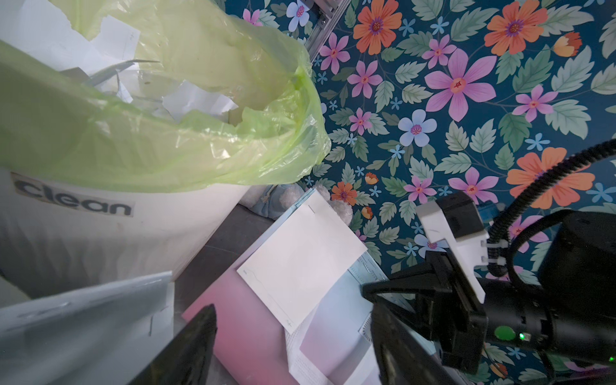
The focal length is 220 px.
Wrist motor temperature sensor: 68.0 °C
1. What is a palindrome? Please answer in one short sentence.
A palindrome is a word or phrase that reads the same forwards and backwards.
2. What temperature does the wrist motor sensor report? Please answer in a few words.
68.0 °C
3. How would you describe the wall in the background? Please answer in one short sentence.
The wall is dark blue and decorated with colourful flowers and leaves.
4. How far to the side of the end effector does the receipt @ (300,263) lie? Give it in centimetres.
right 0.3 centimetres
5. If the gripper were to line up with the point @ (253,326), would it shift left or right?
left
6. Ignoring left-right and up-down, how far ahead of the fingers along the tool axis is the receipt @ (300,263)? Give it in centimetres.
approximately 11.1 centimetres
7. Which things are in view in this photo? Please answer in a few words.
Lined bin, papers, pink box-like object, robot arm, floral wall
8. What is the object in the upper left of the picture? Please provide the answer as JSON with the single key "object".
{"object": "white bin with a yellow-green plastic liner"}
